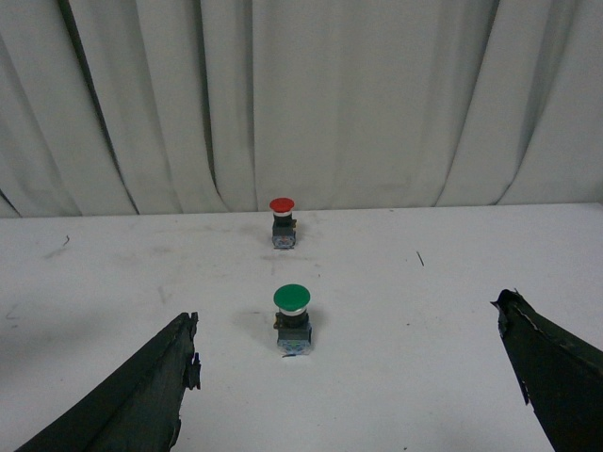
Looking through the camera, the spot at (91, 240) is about 25.0 inches away.
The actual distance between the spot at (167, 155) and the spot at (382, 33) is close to 15.2 inches.
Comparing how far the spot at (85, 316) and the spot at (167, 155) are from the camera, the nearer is the spot at (85, 316).
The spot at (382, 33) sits 20.4 inches from the camera.
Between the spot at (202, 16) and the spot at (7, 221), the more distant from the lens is the spot at (7, 221).
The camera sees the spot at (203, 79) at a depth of 22.2 inches.
